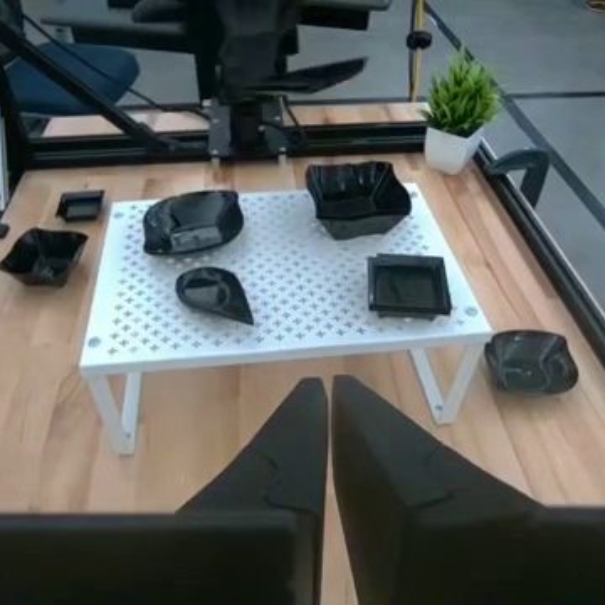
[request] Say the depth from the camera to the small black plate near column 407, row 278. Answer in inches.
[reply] 17.6 inches
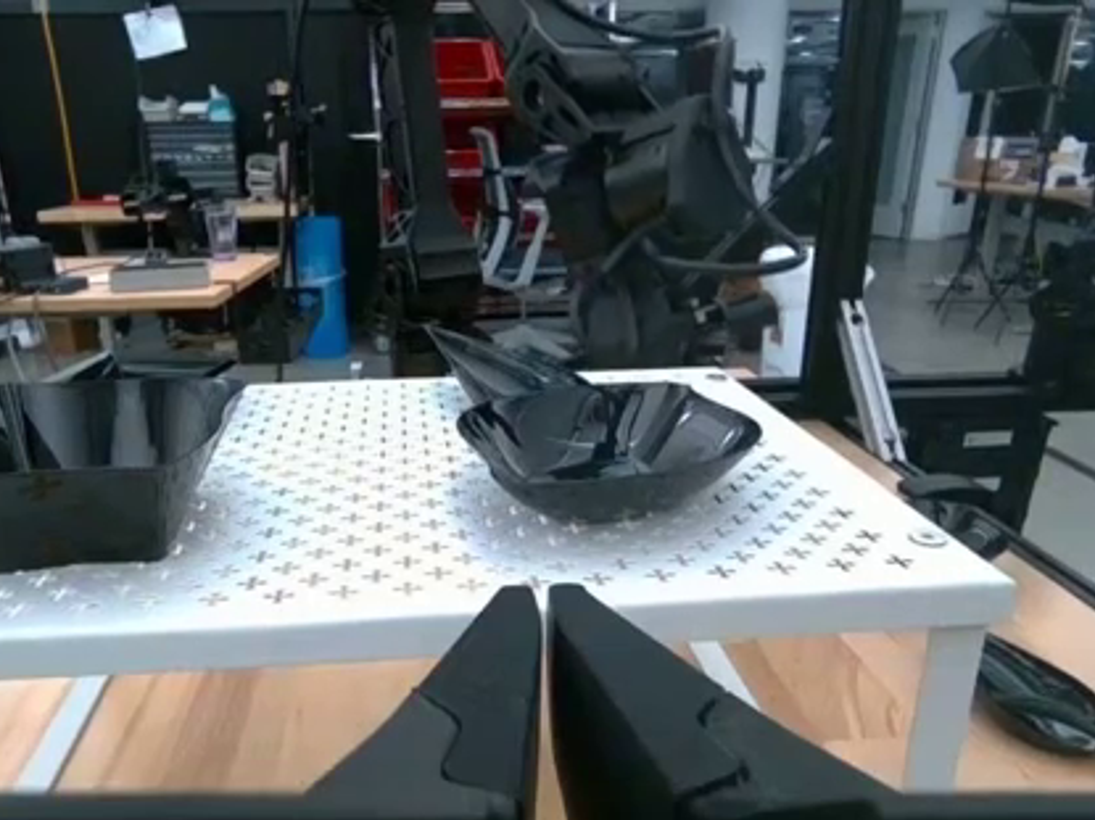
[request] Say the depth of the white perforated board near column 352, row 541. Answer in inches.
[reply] 9.5 inches
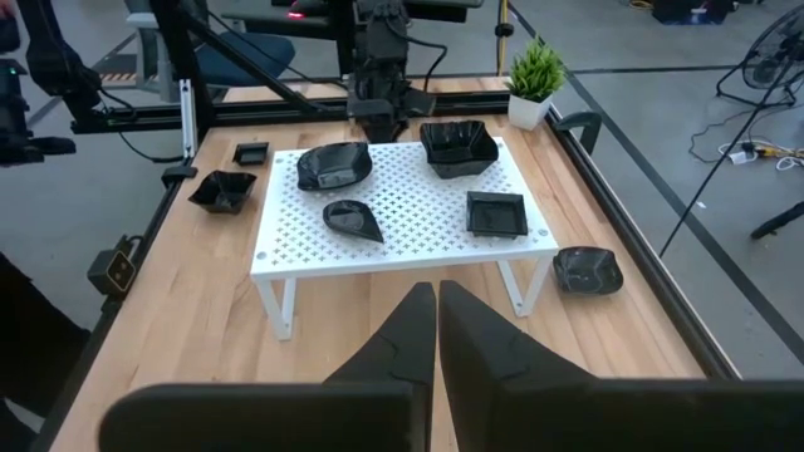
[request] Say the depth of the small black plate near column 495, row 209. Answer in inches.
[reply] 17.5 inches
